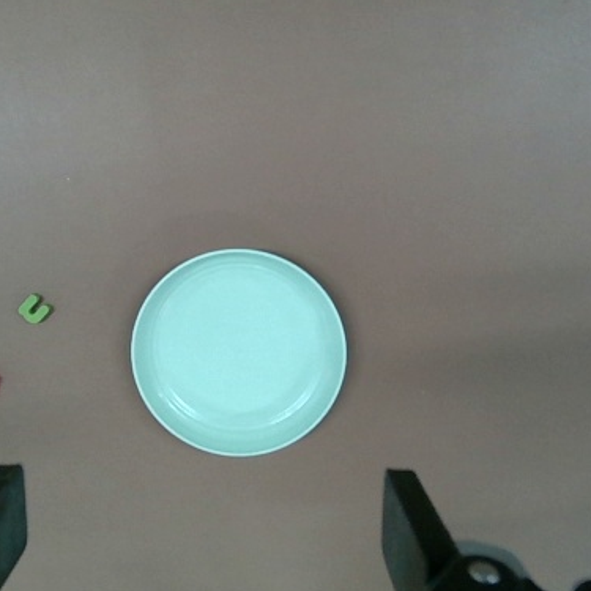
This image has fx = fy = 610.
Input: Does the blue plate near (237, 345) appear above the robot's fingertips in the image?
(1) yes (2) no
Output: 1
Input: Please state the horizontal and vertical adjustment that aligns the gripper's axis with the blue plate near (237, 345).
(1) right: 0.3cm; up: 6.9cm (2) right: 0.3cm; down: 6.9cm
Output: 2
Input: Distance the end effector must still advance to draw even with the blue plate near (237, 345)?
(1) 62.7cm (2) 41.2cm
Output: 2
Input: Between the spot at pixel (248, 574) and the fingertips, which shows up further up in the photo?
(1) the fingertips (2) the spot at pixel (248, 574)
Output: 1
